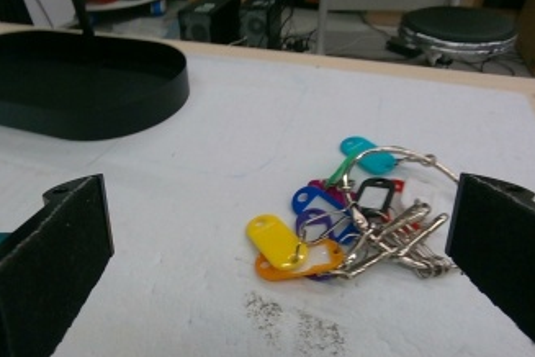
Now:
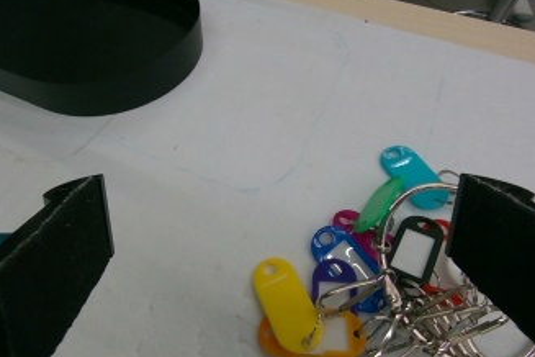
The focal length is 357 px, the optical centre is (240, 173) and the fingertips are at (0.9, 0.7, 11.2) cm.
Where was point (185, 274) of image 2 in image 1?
[189, 234]
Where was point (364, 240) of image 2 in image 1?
[333, 191]
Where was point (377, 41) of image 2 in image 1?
[328, 78]
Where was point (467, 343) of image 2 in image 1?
[424, 248]
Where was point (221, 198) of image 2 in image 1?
[215, 183]
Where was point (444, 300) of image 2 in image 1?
[404, 225]
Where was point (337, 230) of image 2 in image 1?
[311, 189]
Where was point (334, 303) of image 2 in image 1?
[315, 234]
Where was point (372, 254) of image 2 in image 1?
[341, 202]
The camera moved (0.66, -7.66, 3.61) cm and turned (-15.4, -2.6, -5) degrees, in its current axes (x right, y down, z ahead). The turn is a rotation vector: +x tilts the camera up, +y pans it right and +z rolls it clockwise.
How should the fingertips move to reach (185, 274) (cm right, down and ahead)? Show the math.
In image 1: (189, 234)
Lens distortion: small
Without the rotation = (189, 234) rotated by (15.4, 2.6, 5) degrees = (205, 133)
Disparity in y = 133 - 274 = -141 px
Pixels from centre = 133 - 173 = -40 px
Depth = (focal length * move down - pixels from centre * move ahead) / disparity = (357 * (-7.66) - (-40) * 3.61) / (-141) = (-2734.62 - (-144.4)) / (-141) = -2590.22 / (-141) = 18.4 cm
Right of the camera = (x - centre x) * depth / focal length = (185 - 240) * 18.4 / 357 = -2.8 cm
Down from the camera = (y - centre y) * depth / focal length = (274 - 173) * 18.4 / 357 = 5.2 cm
Offset = (right, down, depth) - fingertips = (-2.8, 5.2, 18.4) - (0.9, 0.7, 11.2) = (-3.7, 4.5, 7.2) cm
Would closing now pinch that exact spot? no
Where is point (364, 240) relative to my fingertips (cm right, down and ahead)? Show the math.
In image 1: (333, 191)
Lens distortion: small
Without the rotation = (333, 191) rotated by (15.4, 2.6, 5) degrees = (355, 103)
Disparity in y = 103 - 240 = -137 px
Pixels from centre = 103 - 173 = -70 px
Depth = (focal length * move down - pixels from centre * move ahead) / disparity = (357 * (-7.66) - (-70) * 3.61) / (-137) = (-2734.62 - (-252.7)) / (-137) = -2481.92 / (-137) = 18.1 cm
Right of the camera = (x - centre x) * depth / focal length = (364 - 240) * 18.1 / 357 = 6.3 cm
Down from the camera = (y - centre y) * depth / focal length = (240 - 173) * 18.1 / 357 = 3.4 cm
Offset = (right, down, depth) - fingertips = (6.3, 3.4, 18.1) - (0.9, 0.7, 11.2) = (5.4, 2.7, 6.9) cm
Would closing now pinch that exact spot? no
